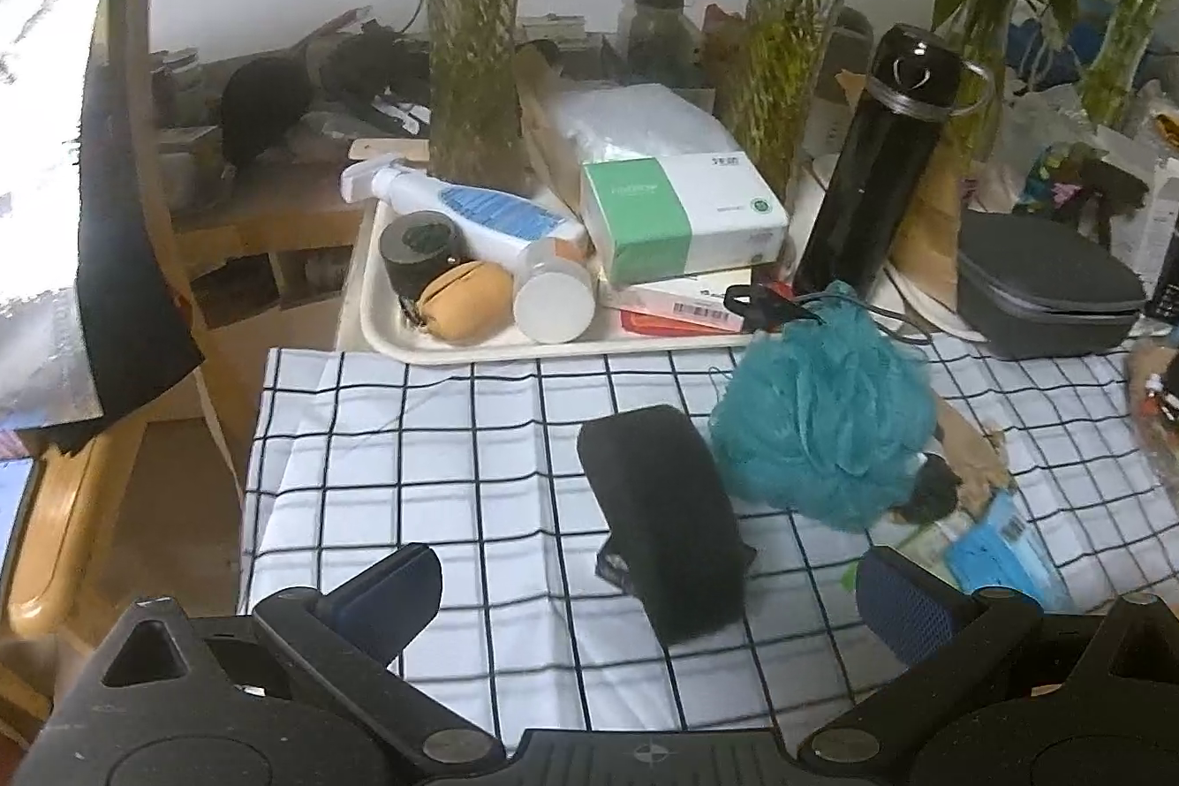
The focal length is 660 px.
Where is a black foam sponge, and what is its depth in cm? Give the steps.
Position in the image: (647, 464)
Edges: (631, 410), (701, 634)
Apparent span = √((701 - 631)² + (634 - 410)²) = 235 px
Real span ≈ 11.3 cm
Distance from the camera = focal length × real span / apparent span = 660 × 11.3 / 235 = 31.7 cm
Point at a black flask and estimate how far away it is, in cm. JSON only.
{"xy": [912, 85], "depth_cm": 37.2}
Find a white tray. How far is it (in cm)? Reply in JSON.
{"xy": [388, 332], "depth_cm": 43.6}
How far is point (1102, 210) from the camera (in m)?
0.593
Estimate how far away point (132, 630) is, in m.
0.067
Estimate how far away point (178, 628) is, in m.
0.071
